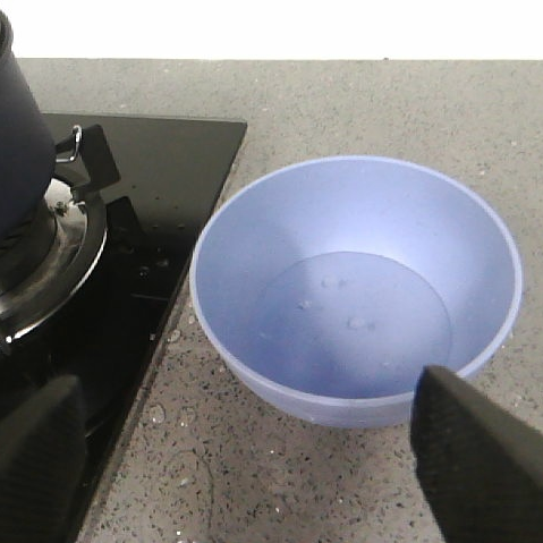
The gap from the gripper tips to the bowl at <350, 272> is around 0.221 metres.
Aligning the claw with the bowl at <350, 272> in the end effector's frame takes 0.061 metres right and 0.051 metres down.
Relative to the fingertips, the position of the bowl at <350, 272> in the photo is higher.
